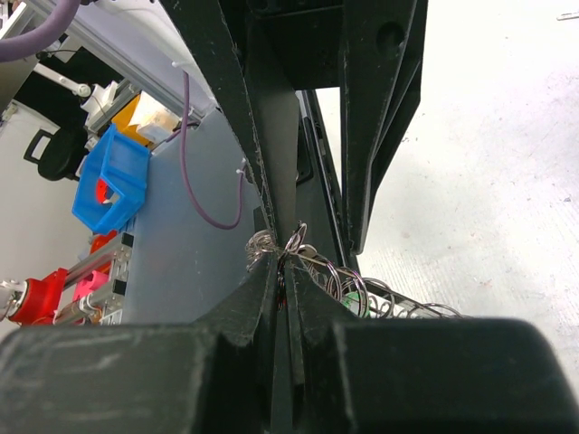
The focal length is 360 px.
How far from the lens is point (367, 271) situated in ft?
1.408

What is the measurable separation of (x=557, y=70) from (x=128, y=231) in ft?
2.824

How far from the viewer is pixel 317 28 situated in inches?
5.24

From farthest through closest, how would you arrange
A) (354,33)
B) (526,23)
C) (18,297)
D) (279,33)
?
(18,297) > (526,23) > (279,33) > (354,33)

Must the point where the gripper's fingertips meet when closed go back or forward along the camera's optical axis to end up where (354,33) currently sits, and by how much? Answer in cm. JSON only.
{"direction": "back", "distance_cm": 4.9}

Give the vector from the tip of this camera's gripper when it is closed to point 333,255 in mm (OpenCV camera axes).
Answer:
(63, 33, 319)

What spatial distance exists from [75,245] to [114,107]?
1.429 meters

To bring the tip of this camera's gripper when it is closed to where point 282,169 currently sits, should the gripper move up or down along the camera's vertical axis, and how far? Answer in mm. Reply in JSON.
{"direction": "up", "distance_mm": 38}

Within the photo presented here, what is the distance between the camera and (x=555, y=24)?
1.358 feet

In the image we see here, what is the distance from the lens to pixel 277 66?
0.465ft

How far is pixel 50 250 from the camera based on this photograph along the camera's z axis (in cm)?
222.6

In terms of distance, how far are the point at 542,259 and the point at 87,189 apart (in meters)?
0.971

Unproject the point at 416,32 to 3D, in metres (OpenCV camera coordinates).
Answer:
(0.044, -0.063, 0.121)

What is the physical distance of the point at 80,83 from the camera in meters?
1.372

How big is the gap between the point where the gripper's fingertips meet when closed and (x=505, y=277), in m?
0.286

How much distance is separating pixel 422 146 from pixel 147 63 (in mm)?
622

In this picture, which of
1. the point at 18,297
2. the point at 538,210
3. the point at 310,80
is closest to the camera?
the point at 310,80

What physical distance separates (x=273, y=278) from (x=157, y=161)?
35.70 inches

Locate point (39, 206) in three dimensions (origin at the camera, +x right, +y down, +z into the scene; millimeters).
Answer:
(-1572, -58, 2232)

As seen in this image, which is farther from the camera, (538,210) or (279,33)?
(538,210)

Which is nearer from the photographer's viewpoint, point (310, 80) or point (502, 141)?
point (310, 80)

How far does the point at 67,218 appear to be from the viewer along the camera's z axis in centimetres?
237.9

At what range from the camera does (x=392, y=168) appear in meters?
0.471

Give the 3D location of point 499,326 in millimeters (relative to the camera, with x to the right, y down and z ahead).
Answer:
(20, 11, 33)

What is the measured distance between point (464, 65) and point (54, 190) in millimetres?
2588

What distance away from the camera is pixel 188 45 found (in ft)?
0.373

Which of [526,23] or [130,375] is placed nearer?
[130,375]
